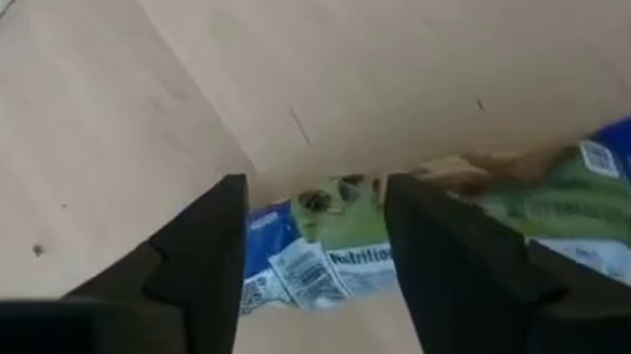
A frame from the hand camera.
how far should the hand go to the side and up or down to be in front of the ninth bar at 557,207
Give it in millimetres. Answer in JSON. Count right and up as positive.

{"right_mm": 52, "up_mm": -4}

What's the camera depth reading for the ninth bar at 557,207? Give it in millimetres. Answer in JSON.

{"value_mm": 112}

